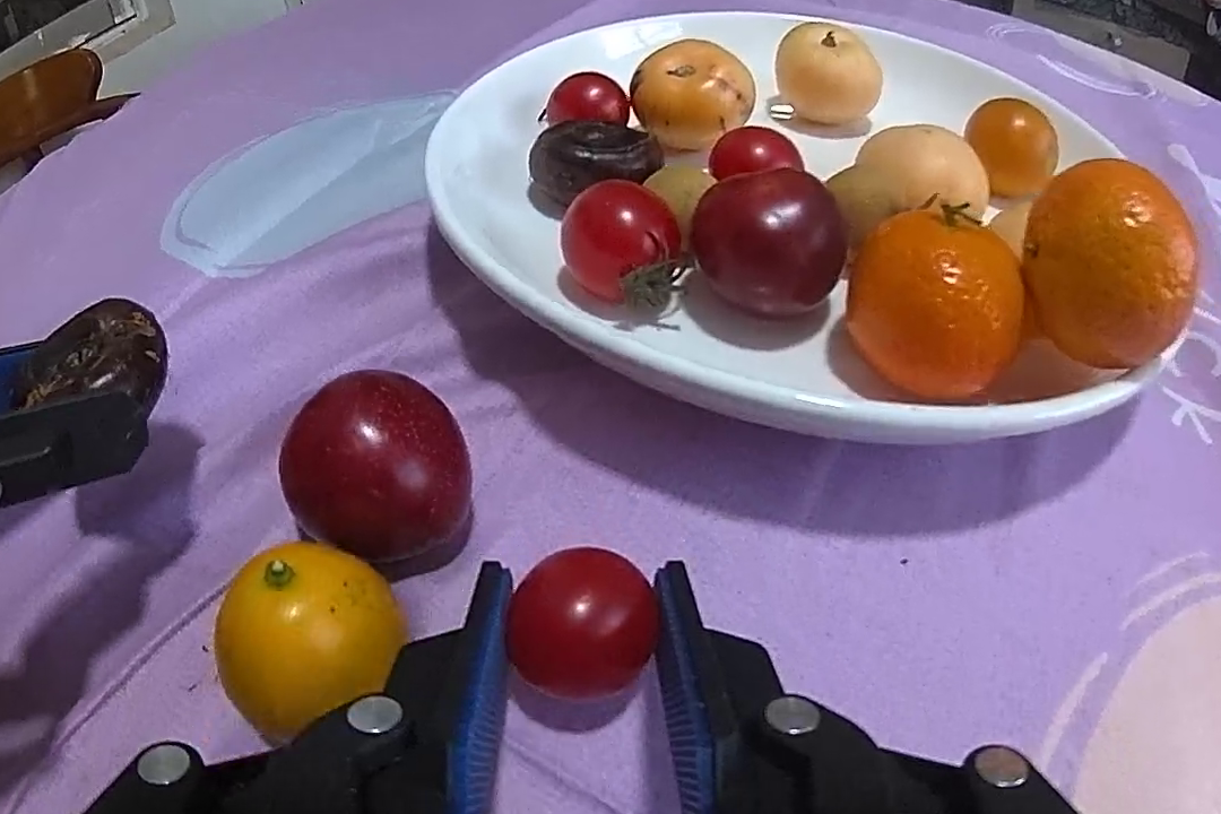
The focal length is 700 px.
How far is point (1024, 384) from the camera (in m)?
0.142
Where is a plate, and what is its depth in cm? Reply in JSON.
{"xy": [479, 130], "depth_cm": 23.0}
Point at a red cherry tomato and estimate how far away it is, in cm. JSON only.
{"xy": [587, 609], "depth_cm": 10.8}
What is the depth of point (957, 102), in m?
0.251
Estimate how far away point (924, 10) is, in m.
0.426
